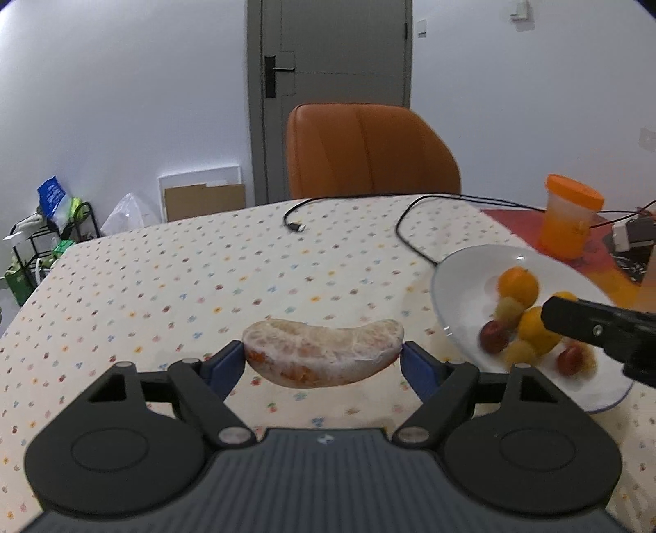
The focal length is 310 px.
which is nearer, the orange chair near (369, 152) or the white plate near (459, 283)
the white plate
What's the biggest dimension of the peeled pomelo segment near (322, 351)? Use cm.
around 7.0 cm
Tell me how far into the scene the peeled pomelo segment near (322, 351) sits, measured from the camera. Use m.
around 0.126 m
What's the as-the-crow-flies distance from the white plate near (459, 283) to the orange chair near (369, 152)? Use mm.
around 488 mm
